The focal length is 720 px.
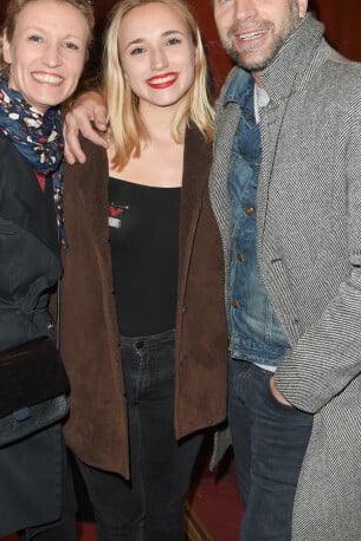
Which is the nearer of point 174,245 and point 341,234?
point 341,234

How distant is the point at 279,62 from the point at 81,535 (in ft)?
7.13

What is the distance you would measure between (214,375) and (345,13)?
2038 mm

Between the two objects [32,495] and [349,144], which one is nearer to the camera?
[349,144]

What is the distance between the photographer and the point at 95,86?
1.97 m

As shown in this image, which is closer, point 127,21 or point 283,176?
point 283,176

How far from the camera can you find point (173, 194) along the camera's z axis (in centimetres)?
182

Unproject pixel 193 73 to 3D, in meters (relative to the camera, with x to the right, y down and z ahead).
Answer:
(0.03, -0.50, 1.87)

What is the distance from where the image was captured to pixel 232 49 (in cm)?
161

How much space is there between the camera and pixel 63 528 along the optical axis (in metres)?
1.82

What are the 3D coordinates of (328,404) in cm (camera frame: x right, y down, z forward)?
(31, 28, 150)

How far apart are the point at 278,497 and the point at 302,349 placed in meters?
0.38

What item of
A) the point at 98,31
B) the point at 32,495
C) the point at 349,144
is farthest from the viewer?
the point at 98,31

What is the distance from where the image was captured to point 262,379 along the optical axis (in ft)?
5.29

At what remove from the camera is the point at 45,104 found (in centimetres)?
166

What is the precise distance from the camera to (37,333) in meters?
1.65

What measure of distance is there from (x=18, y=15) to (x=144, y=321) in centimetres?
78

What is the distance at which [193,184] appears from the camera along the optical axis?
1786mm

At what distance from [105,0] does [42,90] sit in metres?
3.56

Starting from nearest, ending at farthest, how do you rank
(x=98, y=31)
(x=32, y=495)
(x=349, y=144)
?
1. (x=349, y=144)
2. (x=32, y=495)
3. (x=98, y=31)

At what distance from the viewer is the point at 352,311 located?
4.51 feet

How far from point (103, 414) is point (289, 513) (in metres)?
0.51

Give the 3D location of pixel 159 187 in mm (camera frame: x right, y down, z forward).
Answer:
(-55, -210, 1828)
